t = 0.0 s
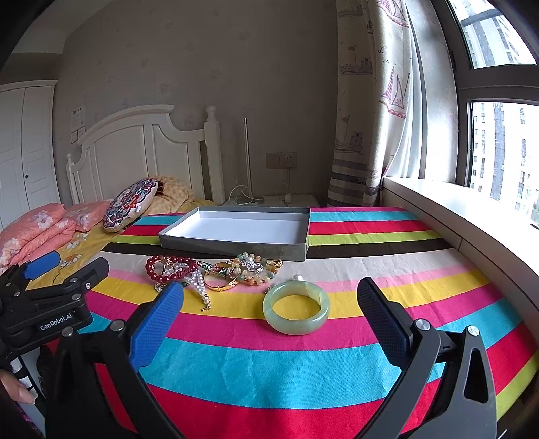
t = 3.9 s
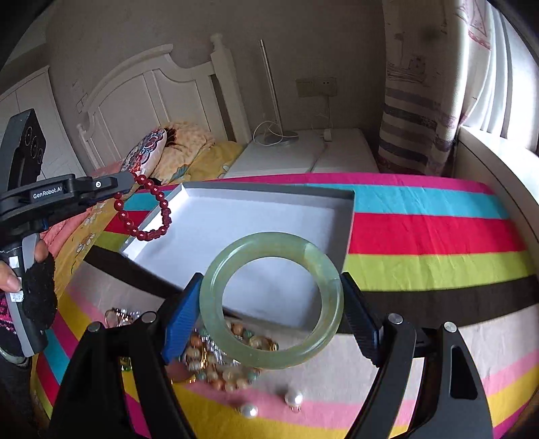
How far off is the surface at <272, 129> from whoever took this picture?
That's 88.0cm.
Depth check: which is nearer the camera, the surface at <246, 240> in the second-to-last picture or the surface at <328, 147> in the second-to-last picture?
The surface at <246, 240> in the second-to-last picture, I think.
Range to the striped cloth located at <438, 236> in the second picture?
19.3cm.
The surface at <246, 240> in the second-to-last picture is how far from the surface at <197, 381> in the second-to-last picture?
It comes to 28.9cm.
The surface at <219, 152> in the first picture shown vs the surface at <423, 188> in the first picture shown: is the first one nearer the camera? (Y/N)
N.
